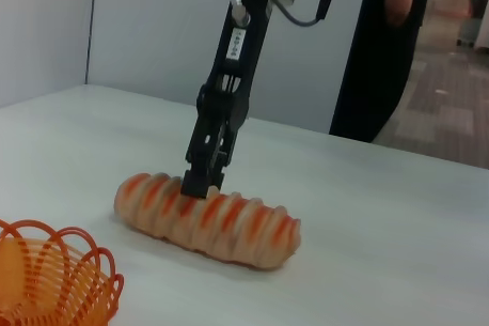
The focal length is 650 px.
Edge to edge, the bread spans 0.049 meters.
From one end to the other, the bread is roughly 0.144 meters.
